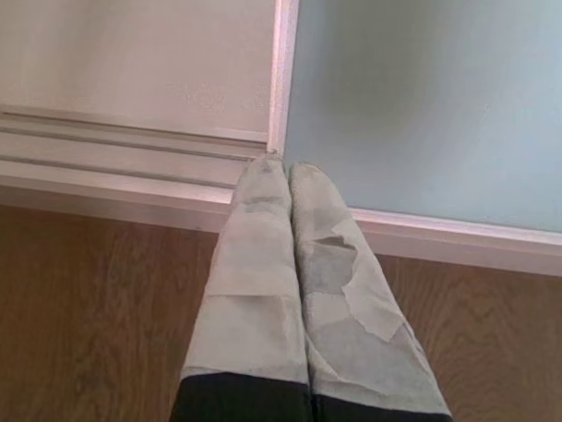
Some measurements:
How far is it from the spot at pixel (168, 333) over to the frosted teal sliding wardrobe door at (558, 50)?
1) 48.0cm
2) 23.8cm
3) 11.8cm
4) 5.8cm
1
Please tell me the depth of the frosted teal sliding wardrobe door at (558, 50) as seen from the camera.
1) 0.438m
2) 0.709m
1
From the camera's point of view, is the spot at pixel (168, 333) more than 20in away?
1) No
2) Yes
2
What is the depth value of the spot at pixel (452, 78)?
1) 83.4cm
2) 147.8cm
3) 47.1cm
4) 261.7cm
3
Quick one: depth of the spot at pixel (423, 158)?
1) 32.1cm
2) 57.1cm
2
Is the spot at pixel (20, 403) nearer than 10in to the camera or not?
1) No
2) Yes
1
